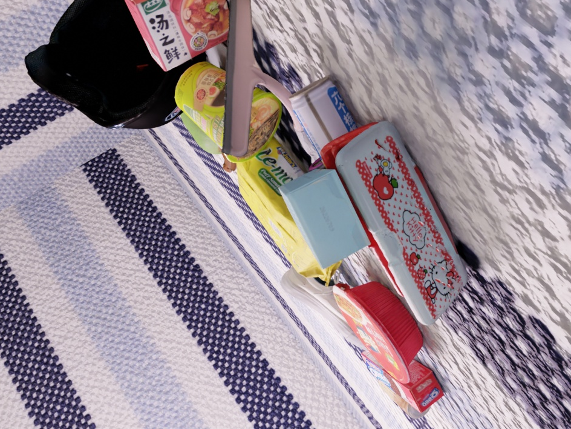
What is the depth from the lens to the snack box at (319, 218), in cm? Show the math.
Opposite edges: (304, 173), (345, 258)
Physical span parallel to the image plane ≈ 9.4 cm
Apparent span = √((345 - 304)² + (258 - 173)²) = 94 px
Focal length ≈ 560 px
Distance = focal length × physical span / apparent span = 560 × 9.4 / 94 = 56.0 cm
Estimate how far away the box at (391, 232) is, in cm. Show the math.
Opposite edges: (349, 131), (449, 306)
Physical span parallel to the image plane ≈ 20.0 cm
Apparent span = √((449 - 349)² + (306 - 131)²) = 202 px
Distance = focal length × physical span / apparent span = 560 × 20.0 / 202 = 55.4 cm
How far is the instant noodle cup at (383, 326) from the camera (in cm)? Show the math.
Opposite edges: (336, 283), (408, 382)
Physical span parallel to the image plane ≈ 20.0 cm
Apparent span = √((408 - 336)² + (382 - 283)²) = 122 px
Distance = focal length × physical span / apparent span = 560 × 20.0 / 122 = 91.8 cm
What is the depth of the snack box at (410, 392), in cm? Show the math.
Opposite edges: (364, 351), (434, 403)
Physical span parallel to the image plane ≈ 16.3 cm
Apparent span = √((434 - 364)² + (403 - 351)²) = 87 px
Distance = focal length × physical span / apparent span = 560 × 16.3 / 87 = 104.9 cm
